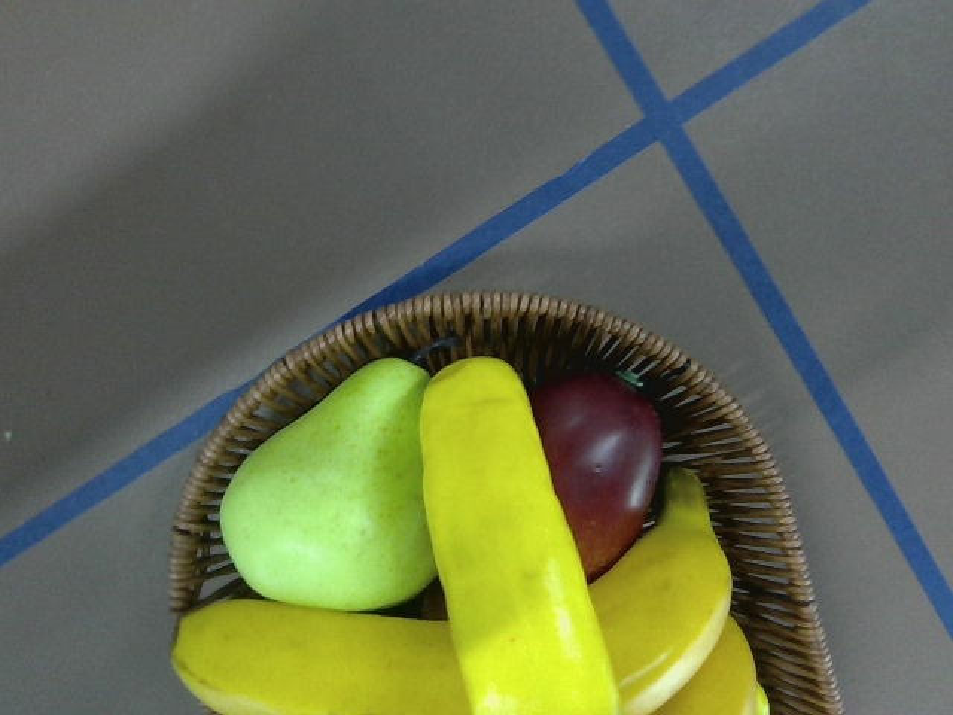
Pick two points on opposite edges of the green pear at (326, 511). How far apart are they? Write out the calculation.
Actual span ≈ 6.6 cm
Endpoints: (322, 400), (330, 607)
Span in pixels = sqrt((330 - 322)^2 + (607 - 400)^2) = 207 px
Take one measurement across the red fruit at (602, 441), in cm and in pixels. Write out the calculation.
Actual span ≈ 5.8 cm
Endpoints: (584, 375), (631, 542)
Span in pixels = sqrt((631 - 584)^2 + (542 - 375)^2) = 173 px
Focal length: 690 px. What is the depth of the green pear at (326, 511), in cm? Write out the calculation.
Depth = focal length * actual span / span in pixels = 690 * 6.6 / 207 = 22.0 cm
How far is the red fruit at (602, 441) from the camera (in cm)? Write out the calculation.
Depth = focal length * actual span / span in pixels = 690 * 5.8 / 173 = 23.1 cm
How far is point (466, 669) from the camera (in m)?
0.17
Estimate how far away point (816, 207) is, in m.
0.27
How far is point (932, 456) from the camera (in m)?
0.29
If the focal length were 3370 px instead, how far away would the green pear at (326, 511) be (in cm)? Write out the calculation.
Depth = focal length * actual span / span in pixels = 3370 * 6.6 / 207 = 107.4 cm
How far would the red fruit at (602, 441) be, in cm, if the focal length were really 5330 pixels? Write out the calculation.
Depth = focal length * actual span / span in pixels = 5330 * 5.8 / 173 = 178.7 cm
